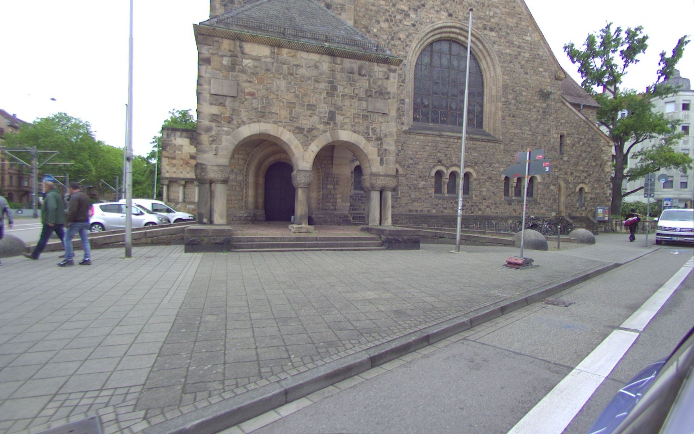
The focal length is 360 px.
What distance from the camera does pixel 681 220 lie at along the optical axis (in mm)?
18567

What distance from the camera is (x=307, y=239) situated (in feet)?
37.0

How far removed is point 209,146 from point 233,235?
2930 mm

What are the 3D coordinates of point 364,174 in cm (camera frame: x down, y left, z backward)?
(-140, -85, -1373)

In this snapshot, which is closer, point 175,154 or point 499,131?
point 499,131

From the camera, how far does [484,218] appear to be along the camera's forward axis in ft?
76.8

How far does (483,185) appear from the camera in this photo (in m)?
23.2

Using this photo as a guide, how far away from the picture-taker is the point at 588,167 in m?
27.2

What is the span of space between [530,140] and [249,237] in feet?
69.5

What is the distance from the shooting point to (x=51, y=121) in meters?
76.1

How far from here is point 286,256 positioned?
9.44 metres

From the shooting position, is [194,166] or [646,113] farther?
[646,113]

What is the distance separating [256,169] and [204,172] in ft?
20.5

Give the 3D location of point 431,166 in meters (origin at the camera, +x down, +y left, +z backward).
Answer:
(-2.70, -5.41, -21.94)

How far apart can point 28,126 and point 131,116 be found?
280 ft

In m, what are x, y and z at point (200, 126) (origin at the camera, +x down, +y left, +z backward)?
(-2.63, 4.50, -11.34)

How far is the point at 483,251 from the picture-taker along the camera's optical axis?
39.3 feet

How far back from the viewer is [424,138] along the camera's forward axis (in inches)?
856

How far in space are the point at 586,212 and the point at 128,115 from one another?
98.9 feet

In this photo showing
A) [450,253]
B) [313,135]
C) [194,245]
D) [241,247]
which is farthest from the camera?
[313,135]

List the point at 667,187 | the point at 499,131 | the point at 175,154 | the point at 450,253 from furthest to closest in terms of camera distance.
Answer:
the point at 667,187 → the point at 175,154 → the point at 499,131 → the point at 450,253

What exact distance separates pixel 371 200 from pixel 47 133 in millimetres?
85846

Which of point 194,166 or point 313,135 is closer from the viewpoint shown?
point 194,166
